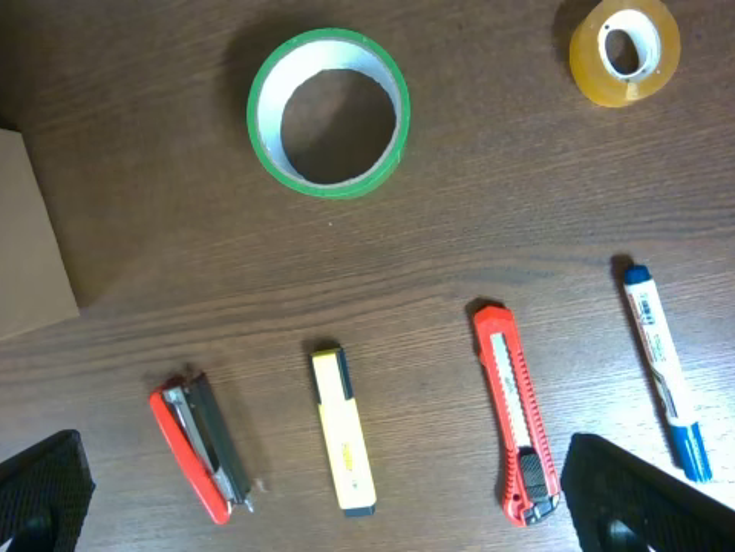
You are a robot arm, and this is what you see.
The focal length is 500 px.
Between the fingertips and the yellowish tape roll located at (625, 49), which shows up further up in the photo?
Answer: the yellowish tape roll located at (625, 49)
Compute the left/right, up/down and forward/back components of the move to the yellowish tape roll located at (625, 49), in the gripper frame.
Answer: right 17.2 cm, then up 7.1 cm, then forward 24.8 cm
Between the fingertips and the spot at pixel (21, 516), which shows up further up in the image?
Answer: the fingertips
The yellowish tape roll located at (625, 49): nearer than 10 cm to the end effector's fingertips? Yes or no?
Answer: no
